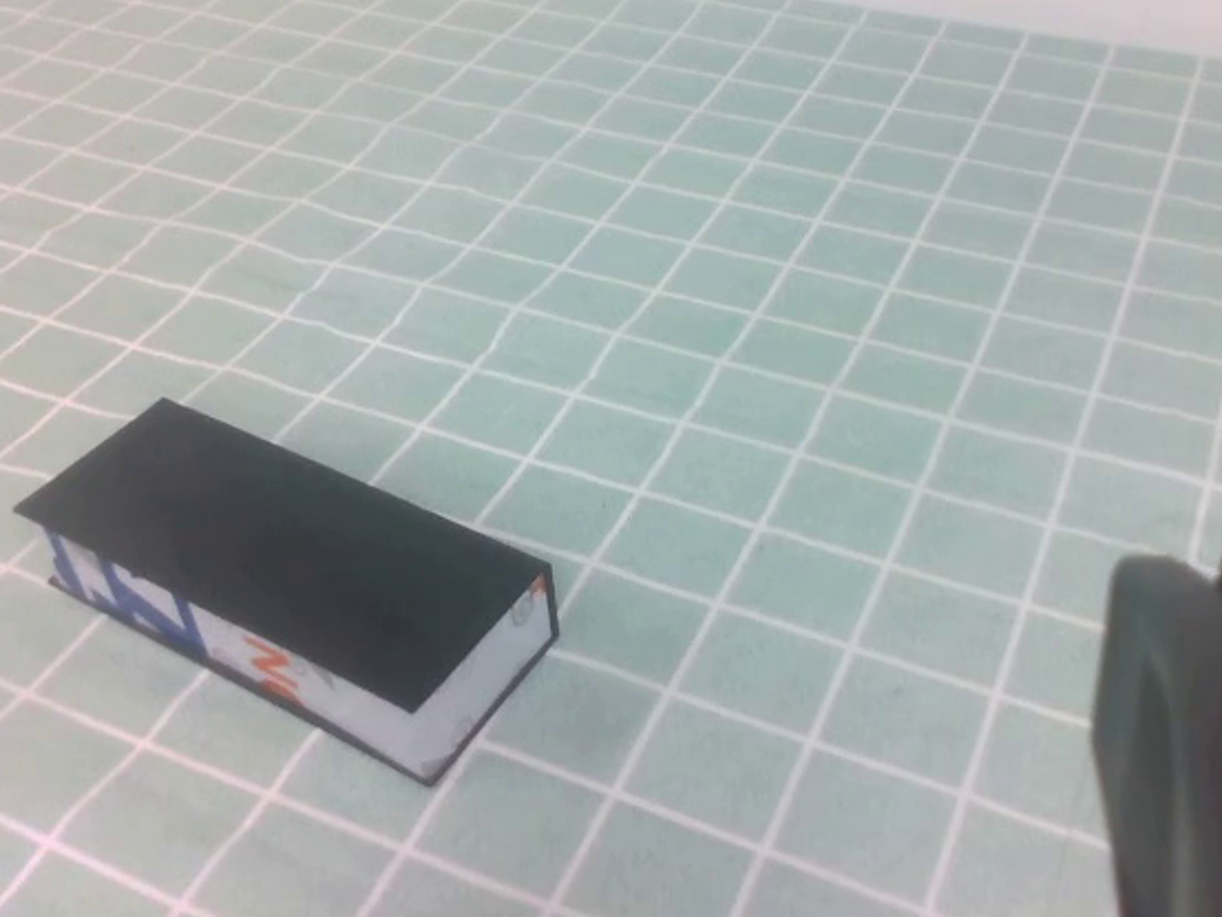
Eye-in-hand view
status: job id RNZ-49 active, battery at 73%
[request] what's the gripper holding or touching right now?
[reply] nothing that i can see
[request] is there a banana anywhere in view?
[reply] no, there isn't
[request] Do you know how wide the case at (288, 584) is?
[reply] About 2.9 in, judging by the image.
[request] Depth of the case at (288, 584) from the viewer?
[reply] It's roughly 16.4 in from the lens.
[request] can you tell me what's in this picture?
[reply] a box with a black top and white sides with blue and orange markings sits on a pale green surface with a white grid, and a dark gripper part shows at the right edge.
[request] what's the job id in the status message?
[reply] the job id is RNZ-49.
